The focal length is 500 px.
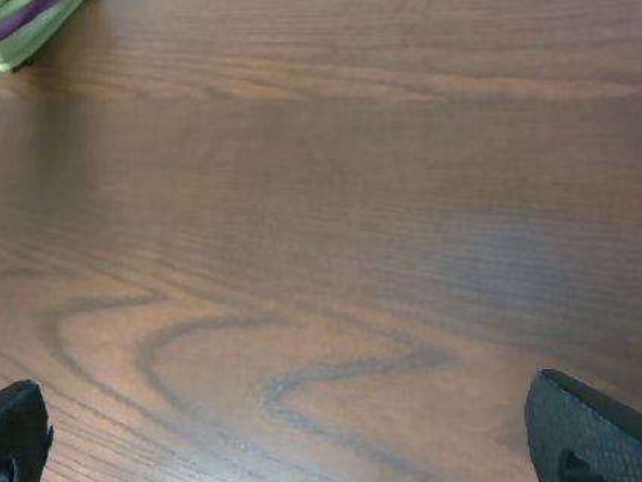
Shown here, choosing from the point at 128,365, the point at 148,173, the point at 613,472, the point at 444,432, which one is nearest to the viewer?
the point at 613,472

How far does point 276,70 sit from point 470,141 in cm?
17.5

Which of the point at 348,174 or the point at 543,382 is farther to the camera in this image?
the point at 348,174

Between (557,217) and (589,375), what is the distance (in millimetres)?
91

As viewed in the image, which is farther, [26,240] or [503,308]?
[26,240]

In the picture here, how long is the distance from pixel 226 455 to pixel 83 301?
0.554ft

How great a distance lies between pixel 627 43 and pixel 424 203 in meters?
0.171

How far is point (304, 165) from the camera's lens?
1.201 feet

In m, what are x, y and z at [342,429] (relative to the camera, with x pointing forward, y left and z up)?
(0.282, -0.011, -0.106)

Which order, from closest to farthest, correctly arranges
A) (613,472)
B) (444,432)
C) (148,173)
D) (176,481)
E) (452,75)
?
1. (613,472)
2. (444,432)
3. (176,481)
4. (452,75)
5. (148,173)

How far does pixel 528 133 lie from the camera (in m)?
0.330

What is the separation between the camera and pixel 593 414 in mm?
79

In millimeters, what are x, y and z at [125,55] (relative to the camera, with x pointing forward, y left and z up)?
(485, 200, 190)

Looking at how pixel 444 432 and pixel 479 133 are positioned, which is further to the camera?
pixel 479 133

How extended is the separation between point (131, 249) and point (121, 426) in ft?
0.431

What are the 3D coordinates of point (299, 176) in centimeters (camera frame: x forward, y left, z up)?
(36.3, 1.6, 4.8)

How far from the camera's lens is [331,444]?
0.280m

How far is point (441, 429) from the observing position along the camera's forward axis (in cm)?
27.0

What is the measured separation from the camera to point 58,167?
44.1cm

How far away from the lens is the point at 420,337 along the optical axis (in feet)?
0.960

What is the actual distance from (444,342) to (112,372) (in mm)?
223

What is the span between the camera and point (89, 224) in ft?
1.309

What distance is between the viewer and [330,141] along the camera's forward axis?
36.9cm
